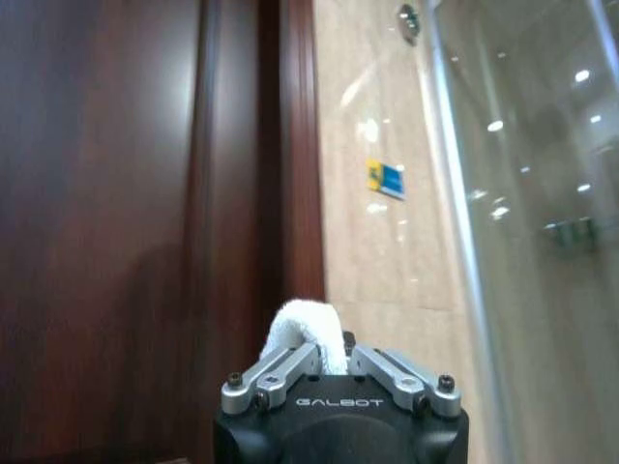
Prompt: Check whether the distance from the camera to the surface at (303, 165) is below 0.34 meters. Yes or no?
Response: no

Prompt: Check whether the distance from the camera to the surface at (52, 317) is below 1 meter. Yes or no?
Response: yes

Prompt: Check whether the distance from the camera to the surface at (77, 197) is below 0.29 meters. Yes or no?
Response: no

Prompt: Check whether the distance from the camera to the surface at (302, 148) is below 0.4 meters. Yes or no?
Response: no

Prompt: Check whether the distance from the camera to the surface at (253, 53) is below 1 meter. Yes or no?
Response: yes

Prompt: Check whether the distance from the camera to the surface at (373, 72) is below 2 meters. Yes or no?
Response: yes

